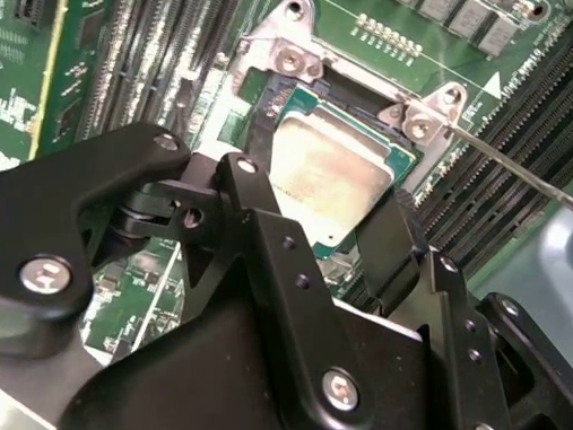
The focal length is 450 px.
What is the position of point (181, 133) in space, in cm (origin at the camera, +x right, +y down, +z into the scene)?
(-3.6, -2.8, 15.1)

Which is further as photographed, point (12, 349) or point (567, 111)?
point (567, 111)

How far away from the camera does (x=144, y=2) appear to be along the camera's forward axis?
12.6 centimetres

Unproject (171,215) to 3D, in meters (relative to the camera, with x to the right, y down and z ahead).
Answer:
(-0.028, 0.000, 0.108)

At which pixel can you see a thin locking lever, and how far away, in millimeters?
(523, 174), 107 millimeters

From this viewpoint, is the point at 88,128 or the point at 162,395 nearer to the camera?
the point at 162,395

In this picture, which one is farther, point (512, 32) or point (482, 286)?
point (482, 286)

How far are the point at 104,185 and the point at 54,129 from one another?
58 millimetres

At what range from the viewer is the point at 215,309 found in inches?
3.01

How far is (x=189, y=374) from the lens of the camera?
6.2cm

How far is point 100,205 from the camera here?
0.285 ft

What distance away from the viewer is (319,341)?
0.227 ft

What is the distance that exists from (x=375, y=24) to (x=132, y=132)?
76 mm

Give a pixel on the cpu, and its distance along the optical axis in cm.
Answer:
(329, 164), 14.6 cm

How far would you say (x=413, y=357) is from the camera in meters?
0.09

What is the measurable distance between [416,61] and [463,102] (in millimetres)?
21

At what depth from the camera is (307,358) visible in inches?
2.56

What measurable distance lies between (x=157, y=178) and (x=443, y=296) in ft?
0.23

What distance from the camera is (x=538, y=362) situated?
101 mm
